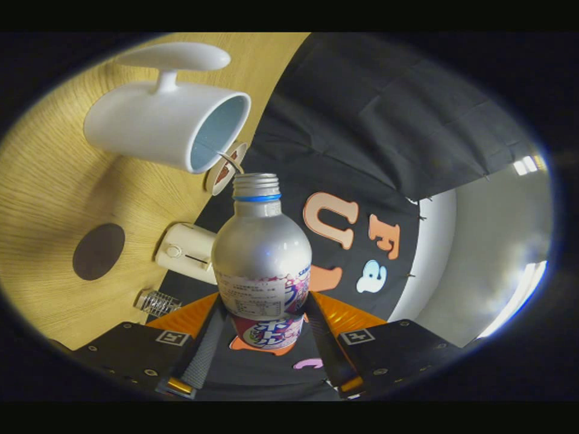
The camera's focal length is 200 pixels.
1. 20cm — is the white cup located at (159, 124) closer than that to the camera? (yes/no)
yes
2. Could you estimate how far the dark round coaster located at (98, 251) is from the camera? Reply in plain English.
Its depth is about 16.3cm.
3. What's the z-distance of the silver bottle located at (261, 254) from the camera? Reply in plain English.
The depth is 9.8cm.
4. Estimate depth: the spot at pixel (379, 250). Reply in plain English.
The camera is 102.8cm from the spot at pixel (379, 250).
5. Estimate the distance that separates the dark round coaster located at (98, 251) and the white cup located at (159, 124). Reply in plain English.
Somewhere around 22.6cm.
